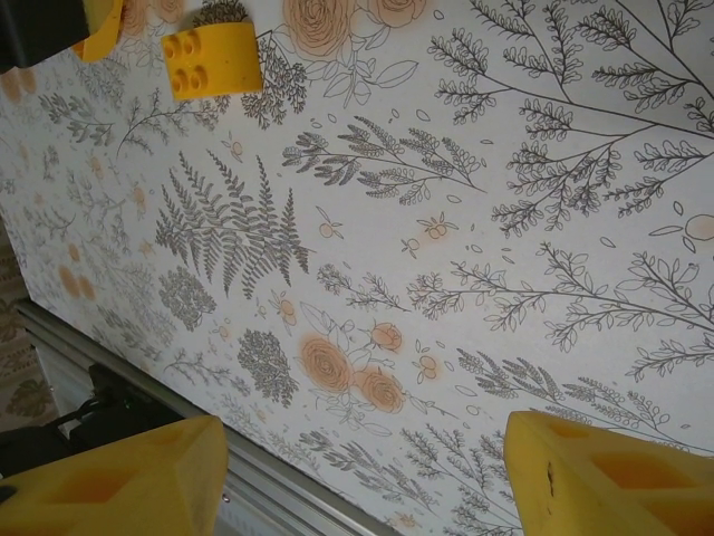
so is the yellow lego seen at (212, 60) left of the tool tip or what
yes
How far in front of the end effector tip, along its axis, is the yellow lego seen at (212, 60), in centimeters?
~16.6 cm
